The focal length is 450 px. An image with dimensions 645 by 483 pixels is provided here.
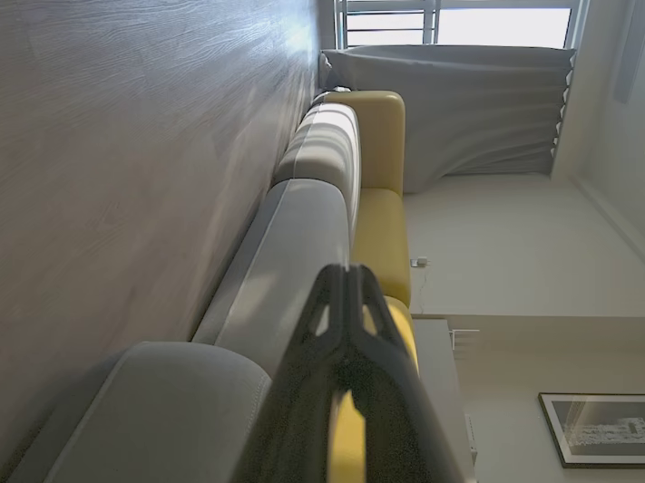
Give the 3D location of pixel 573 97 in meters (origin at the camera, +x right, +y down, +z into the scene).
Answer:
(2.160, -1.245, 3.650)

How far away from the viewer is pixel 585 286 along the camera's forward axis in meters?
2.659

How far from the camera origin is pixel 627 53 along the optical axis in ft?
10.839

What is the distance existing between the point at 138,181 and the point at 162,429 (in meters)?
0.536

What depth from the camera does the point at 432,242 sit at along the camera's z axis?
312.3cm

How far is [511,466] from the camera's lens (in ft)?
6.543

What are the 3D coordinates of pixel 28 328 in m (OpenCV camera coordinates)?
(-0.409, 0.121, 0.652)

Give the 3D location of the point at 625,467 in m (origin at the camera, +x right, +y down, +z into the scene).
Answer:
(1.406, 1.057, 1.985)

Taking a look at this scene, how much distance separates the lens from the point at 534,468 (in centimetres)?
198.0

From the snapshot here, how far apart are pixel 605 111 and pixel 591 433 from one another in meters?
2.827

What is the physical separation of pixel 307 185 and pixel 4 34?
128.2cm

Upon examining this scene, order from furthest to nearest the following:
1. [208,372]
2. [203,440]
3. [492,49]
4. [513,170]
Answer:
[513,170]
[492,49]
[208,372]
[203,440]

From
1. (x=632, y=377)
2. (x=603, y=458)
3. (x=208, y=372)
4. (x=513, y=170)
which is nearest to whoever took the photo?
(x=208, y=372)

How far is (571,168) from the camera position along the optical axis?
4004 mm

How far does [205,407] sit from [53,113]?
1.609 feet

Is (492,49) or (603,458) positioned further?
(492,49)

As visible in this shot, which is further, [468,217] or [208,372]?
[468,217]

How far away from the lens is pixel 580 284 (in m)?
2.675

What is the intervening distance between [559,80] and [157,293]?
12.413 feet

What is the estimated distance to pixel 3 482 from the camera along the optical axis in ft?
1.976

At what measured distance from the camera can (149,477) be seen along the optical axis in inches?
20.81

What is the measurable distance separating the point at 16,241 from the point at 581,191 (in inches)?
166.61

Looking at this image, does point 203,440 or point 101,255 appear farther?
point 101,255
